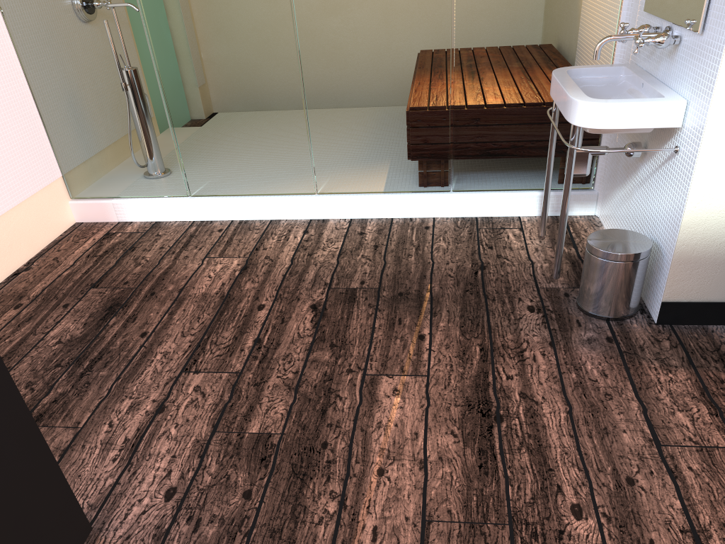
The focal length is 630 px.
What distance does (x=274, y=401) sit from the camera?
6.61 ft

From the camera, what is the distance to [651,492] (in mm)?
1610

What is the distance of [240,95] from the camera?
299cm

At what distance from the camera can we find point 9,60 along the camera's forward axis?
2.95 metres

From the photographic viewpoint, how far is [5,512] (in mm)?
1298

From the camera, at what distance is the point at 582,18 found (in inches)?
105

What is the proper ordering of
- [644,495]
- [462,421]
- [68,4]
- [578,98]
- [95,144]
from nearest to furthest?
[644,495] < [462,421] < [578,98] < [68,4] < [95,144]

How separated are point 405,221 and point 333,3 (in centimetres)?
106

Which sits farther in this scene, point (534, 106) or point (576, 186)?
point (576, 186)

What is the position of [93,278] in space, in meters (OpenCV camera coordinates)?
(-1.22, -0.08, 2.84)

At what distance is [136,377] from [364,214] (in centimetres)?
150

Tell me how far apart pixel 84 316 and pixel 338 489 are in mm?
1440

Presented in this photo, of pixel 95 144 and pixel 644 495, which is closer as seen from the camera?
pixel 644 495

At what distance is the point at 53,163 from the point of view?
326 cm

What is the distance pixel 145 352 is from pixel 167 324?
0.19m

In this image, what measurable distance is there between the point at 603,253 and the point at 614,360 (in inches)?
14.4

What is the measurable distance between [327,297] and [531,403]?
0.97m

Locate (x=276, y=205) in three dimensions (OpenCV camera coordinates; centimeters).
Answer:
(-45, -47, 326)

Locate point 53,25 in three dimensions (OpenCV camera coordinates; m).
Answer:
(-1.43, -1.26, 2.90)

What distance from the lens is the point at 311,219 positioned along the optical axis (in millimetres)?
3279

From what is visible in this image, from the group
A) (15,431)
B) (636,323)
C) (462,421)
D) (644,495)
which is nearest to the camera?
(15,431)

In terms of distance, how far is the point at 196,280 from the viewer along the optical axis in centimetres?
276

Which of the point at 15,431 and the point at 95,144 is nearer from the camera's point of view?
the point at 15,431
